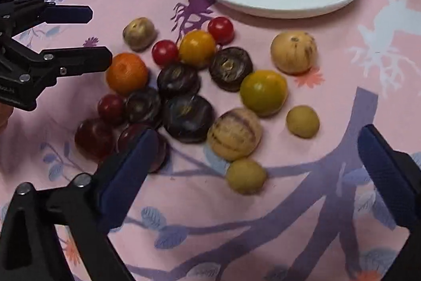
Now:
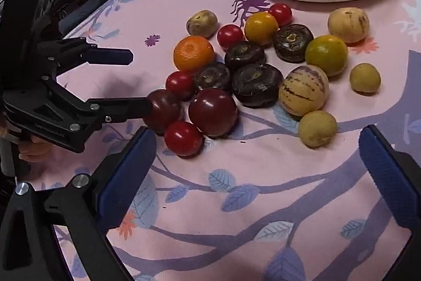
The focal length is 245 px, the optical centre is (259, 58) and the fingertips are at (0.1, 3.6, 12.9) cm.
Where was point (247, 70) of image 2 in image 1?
[177, 103]
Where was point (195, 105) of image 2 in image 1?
[124, 140]
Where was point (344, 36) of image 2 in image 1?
[287, 66]
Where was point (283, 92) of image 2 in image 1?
[211, 138]
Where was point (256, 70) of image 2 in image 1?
[186, 104]
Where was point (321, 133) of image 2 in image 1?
[247, 186]
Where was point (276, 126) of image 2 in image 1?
[205, 167]
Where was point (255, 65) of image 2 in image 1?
[187, 96]
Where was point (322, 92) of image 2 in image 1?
[252, 141]
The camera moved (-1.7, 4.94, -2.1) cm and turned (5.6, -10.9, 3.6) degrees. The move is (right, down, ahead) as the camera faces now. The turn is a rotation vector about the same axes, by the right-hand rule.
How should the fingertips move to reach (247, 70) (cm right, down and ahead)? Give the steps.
In image 1: (177, 103)
Lens distortion: small
With the camera's turn undone = (177, 103) rotated by (-5.6, 10.9, -3.6) degrees = (229, 129)
Parallax in y = 129 - 70 = 59 px
Pixels from centre = 129 - 58 = 71 px
Depth = (focal length * move down - pixels from centre * move ahead) / parallax = (245 * 4.94 - 71 * (-2.1)) / 59 = (1210.3 - (-149.1)) / 59 = 1359.4 / 59 = 23.0 cm
Right of the camera = (x - centre x) * depth / focal length = (247 - 259) * 23.0 / 245 = -1.1 cm
Down from the camera = (y - centre y) * depth / focal length = (70 - 58) * 23.0 / 245 = 1.1 cm
From the fingertips = (right, down, depth) - fingertips = (-1.1, 1.1, 23.0) - (0.1, 3.6, 12.9) = (-1.2, -2.5, 10.1) cm
Would closing now pinch that exact spot? no
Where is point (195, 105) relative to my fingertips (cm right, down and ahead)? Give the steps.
In image 1: (124, 140)
Lens distortion: too large to triangulate
Estimated depth: about 19.2 cm
Right of the camera = (x - centre x) * depth / focal length = (195 - 259) * 19.2 / 245 = -5.0 cm
Down from the camera = (y - centre y) * depth / focal length = (105 - 58) * 19.2 / 245 = 3.7 cm
From the fingertips = (right, down, depth) - fingertips = (-5.0, 3.7, 19.2) - (0.1, 3.6, 12.9) = (-5.1, 0.1, 6.3) cm
Would closing now pinch that exact spot? no
